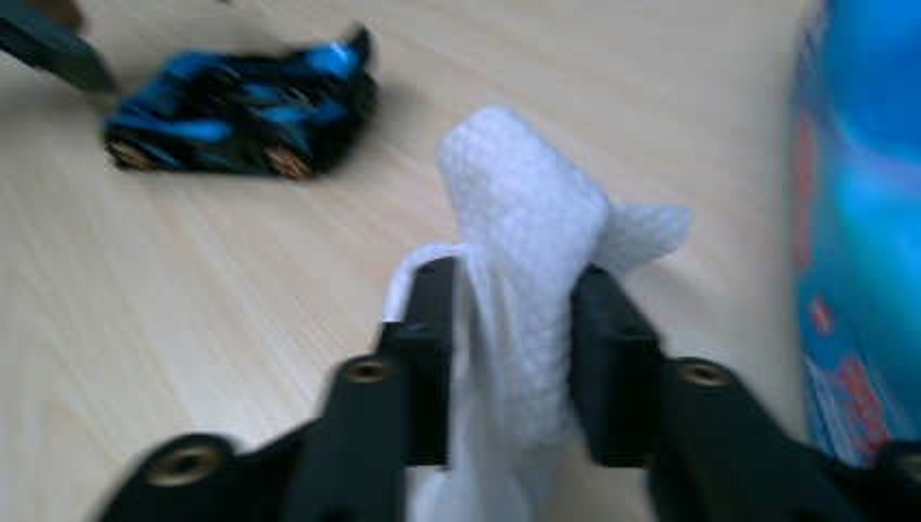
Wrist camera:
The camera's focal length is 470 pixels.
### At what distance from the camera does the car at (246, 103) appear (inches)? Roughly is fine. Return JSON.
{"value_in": 8}

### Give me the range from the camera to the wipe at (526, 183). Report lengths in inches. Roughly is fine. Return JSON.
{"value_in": 4}

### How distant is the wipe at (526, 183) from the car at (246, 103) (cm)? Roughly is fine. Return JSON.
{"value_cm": 16}

